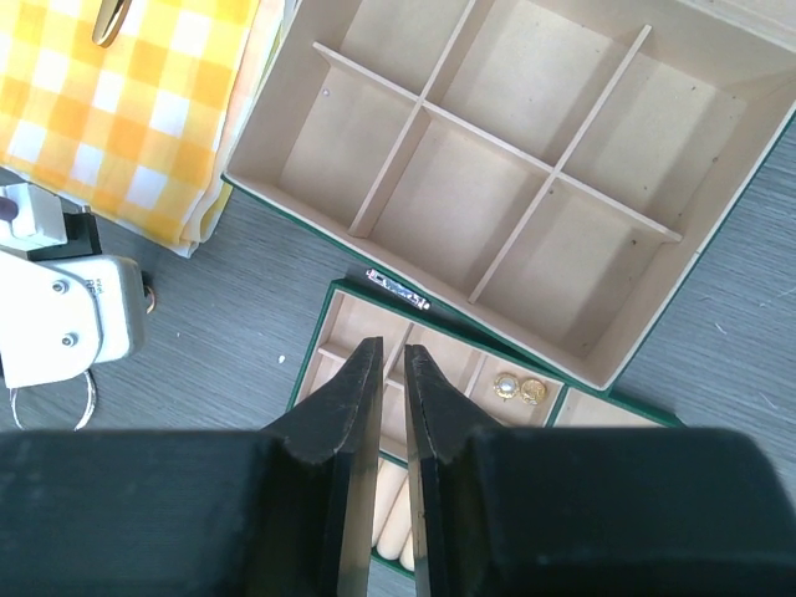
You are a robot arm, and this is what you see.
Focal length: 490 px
you're the gripper. is the green tray near column 311, row 338 less than 300 millimeters from your fingertips?
1. Yes
2. No
1.
